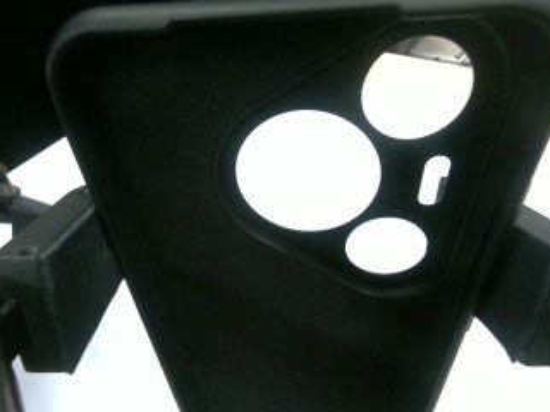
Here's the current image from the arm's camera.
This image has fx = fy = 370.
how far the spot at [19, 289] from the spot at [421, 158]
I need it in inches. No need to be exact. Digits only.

3

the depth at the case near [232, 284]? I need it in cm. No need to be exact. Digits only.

8

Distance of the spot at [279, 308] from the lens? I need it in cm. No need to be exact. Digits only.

8

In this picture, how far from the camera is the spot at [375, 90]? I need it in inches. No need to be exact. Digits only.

17

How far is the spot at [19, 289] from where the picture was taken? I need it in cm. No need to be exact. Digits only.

6

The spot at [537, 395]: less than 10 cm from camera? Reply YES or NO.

NO

